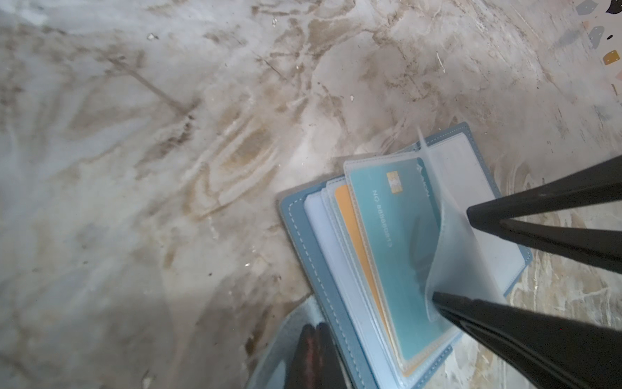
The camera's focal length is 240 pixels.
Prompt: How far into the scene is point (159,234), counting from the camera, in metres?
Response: 0.088 metres.

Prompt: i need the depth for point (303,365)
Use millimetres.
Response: Its depth is about 71 millimetres.

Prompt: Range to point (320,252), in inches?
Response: Estimated at 4.1 inches.

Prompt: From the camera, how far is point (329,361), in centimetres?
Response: Approximately 7.2 centimetres.

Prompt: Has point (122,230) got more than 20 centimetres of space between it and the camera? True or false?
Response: False

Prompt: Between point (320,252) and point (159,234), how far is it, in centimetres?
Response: Roughly 6.3 centimetres.

